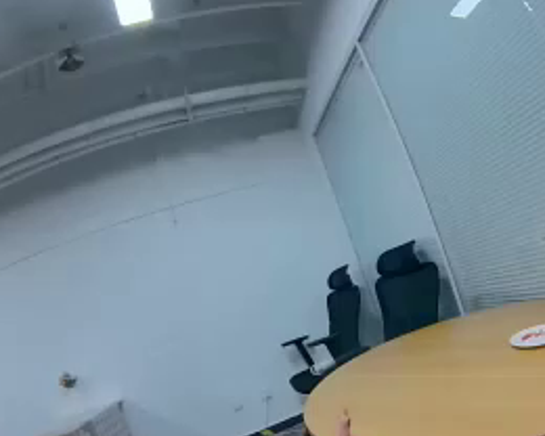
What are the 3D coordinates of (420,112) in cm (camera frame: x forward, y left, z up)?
(144.8, -69.7, 54.6)

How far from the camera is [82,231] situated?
2700 mm

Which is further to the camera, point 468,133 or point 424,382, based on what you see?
point 468,133

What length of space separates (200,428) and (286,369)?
2.900 feet

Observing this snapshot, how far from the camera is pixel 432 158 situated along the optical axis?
1.431m

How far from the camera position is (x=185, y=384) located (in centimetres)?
236.2

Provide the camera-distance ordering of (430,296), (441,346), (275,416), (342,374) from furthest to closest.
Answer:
(275,416) → (430,296) → (342,374) → (441,346)

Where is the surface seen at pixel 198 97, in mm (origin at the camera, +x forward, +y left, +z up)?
(2471, 578, 925)

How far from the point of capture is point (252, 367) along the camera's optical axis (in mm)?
2432

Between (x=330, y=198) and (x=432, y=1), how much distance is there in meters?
1.887

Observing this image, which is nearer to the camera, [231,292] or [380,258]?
[380,258]

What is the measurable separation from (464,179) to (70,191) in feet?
10.172

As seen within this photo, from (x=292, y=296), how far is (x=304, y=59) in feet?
6.536

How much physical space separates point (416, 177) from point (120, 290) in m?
2.402

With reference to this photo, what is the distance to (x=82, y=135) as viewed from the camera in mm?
2353

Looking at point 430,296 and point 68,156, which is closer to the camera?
point 430,296

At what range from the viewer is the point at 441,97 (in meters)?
1.290

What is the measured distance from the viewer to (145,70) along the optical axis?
2.850m

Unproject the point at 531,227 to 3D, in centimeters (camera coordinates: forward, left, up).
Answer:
(94.8, -95.8, 0.8)

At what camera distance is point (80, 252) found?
264.2cm

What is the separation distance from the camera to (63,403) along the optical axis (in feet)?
7.261

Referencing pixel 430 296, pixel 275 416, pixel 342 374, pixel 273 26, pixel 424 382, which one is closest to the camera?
pixel 424 382

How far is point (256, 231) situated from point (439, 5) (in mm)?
2104
